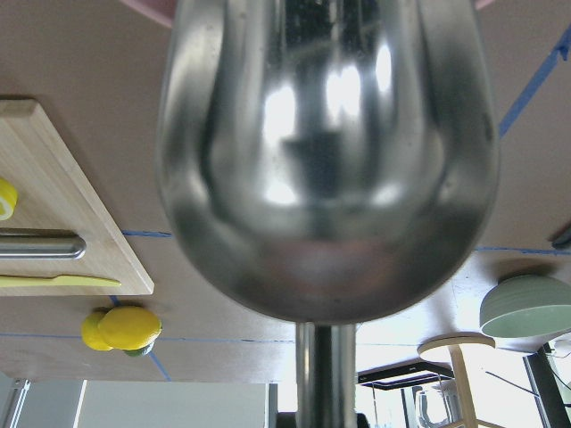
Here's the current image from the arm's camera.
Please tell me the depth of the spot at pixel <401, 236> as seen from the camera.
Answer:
Roughly 9.2 cm.
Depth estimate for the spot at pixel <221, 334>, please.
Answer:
Roughly 77.5 cm.
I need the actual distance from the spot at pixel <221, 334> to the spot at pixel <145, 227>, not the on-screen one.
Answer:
Roughly 39.1 cm.
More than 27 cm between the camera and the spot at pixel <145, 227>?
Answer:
Yes.
